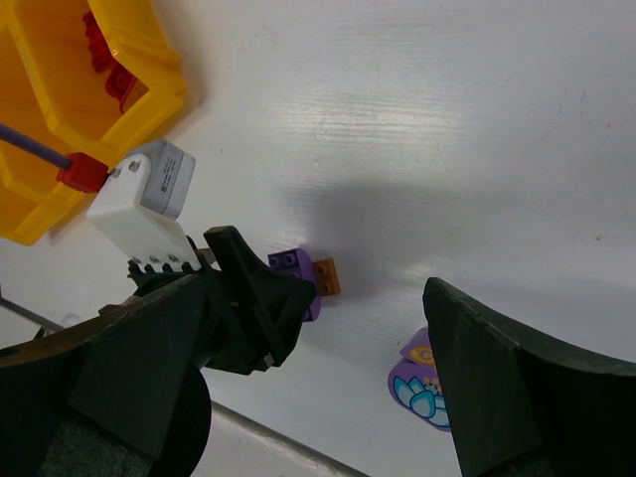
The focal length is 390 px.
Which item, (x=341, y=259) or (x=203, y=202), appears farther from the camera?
(x=203, y=202)

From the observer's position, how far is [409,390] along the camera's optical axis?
29.1cm

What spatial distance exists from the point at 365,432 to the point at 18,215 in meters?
0.534

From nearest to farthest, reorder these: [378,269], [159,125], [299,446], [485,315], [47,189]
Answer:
[485,315]
[378,269]
[299,446]
[159,125]
[47,189]

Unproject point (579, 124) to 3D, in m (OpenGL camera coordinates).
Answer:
(0.161, 0.071, -0.244)

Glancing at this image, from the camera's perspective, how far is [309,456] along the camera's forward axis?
0.387 m

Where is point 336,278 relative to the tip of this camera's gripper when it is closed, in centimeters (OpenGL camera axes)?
(1.5, -1.8, -19.3)

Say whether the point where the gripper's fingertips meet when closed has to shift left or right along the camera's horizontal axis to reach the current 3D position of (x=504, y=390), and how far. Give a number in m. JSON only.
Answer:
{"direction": "right", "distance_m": 0.043}

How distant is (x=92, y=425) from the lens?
8.1cm

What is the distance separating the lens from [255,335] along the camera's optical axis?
24.6 cm

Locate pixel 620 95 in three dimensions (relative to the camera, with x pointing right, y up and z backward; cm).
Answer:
(17.7, 8.5, -23.2)

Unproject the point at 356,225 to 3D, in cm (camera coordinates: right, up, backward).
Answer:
(2.6, 1.0, -32.7)

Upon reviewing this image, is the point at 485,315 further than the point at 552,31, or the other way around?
the point at 552,31

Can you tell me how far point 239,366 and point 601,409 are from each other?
0.219m

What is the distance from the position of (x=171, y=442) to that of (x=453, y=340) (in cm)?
9.9

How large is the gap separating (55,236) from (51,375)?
23.39 inches

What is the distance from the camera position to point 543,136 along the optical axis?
0.834 feet

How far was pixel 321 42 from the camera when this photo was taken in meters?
0.319

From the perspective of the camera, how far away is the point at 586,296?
0.255 metres

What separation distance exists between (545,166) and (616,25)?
0.087 meters

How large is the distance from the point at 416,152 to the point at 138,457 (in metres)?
0.258

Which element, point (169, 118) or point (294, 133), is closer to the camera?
point (294, 133)

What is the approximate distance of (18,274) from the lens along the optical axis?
0.628m

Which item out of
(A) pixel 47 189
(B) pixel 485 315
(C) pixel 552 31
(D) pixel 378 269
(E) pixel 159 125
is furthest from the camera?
(A) pixel 47 189

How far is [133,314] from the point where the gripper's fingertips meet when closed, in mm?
66

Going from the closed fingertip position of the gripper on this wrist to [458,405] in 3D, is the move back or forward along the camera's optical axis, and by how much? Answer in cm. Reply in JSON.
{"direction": "back", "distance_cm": 4.1}

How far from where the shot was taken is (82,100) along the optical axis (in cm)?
40.3
